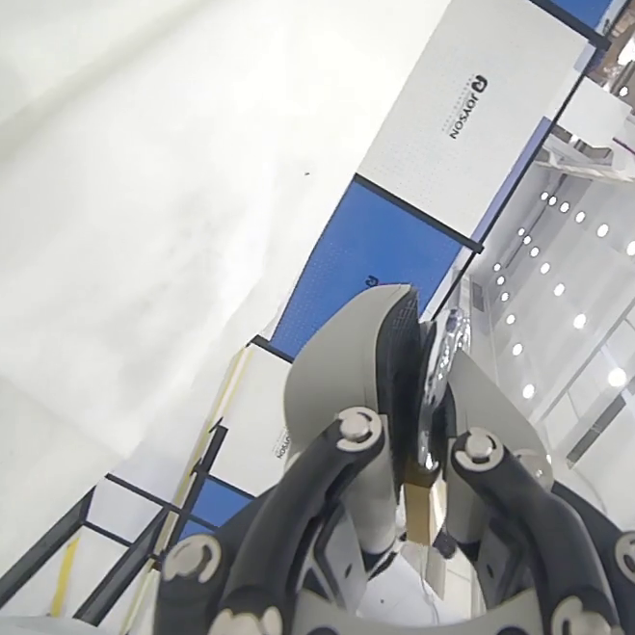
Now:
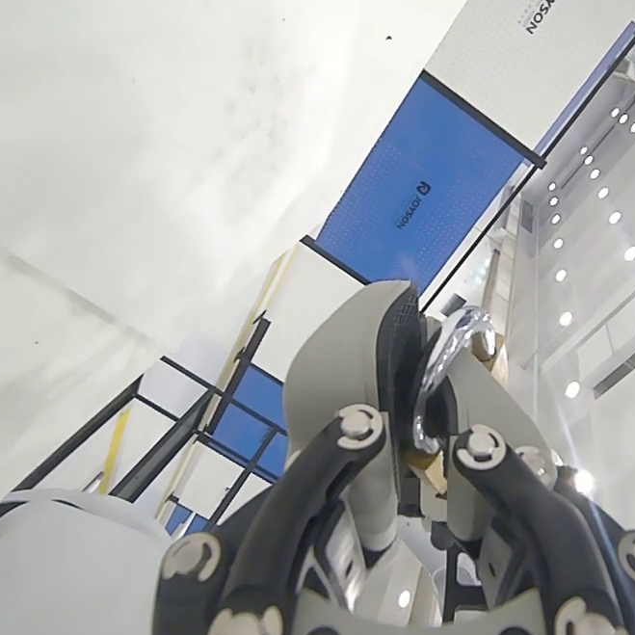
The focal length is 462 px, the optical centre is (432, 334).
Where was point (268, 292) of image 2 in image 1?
[224, 397]
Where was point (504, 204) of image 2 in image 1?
[452, 286]
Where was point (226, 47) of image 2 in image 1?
[166, 211]
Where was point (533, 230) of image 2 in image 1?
[485, 309]
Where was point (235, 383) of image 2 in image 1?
[193, 499]
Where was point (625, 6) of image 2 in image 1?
[536, 104]
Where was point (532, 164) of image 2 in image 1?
[471, 250]
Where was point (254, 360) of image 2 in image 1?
[212, 472]
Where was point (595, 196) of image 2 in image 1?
[538, 271]
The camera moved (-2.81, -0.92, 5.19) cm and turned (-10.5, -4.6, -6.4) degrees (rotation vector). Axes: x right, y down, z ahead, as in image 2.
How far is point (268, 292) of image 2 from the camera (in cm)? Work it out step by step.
In image 1: (224, 397)
Lens distortion: small
Corrected for the turn = (224, 397) rotated by (10.5, 4.6, 6.4) degrees = (267, 291)
Shift in x = 267 − 268 = -1 px, too small to triangulate
Depth ≈ 426.4 cm
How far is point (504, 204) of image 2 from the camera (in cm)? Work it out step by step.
In image 1: (452, 286)
Lens distortion: small
Corrected for the turn = (452, 286) rotated by (10.5, 4.6, 6.4) degrees = (501, 202)
Shift in x = 501 − 504 = -3 px, too small to triangulate
Depth ≈ 326.9 cm
